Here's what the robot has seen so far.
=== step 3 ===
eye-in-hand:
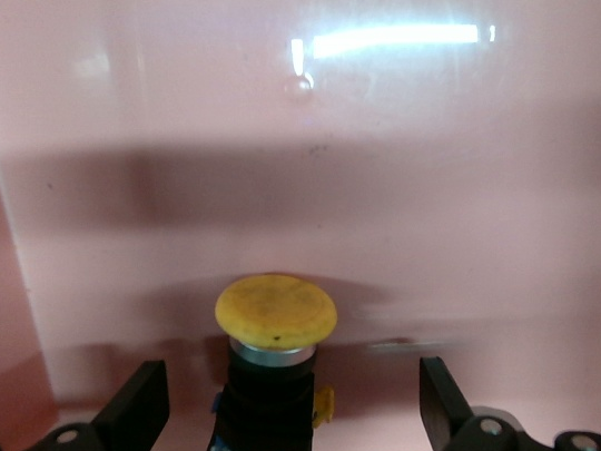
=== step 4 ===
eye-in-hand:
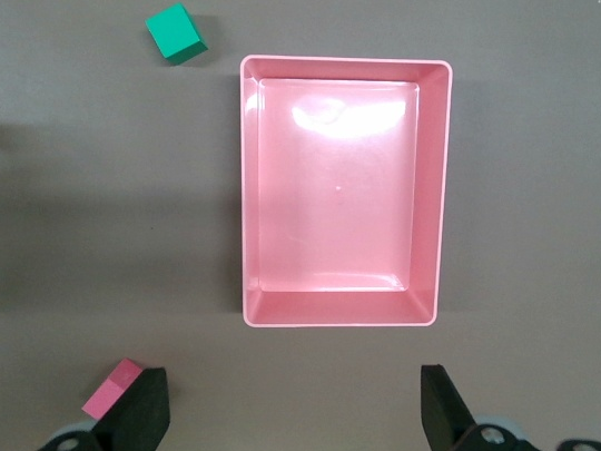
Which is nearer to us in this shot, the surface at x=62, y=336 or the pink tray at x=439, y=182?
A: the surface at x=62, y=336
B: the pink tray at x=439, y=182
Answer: B
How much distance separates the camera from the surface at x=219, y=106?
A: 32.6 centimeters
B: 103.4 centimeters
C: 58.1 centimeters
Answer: C
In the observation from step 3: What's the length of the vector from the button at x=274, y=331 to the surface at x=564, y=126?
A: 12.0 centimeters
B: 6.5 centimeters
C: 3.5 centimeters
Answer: A
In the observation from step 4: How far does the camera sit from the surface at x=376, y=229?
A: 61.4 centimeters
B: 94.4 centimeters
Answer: A
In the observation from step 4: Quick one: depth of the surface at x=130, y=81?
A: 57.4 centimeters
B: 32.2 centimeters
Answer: A
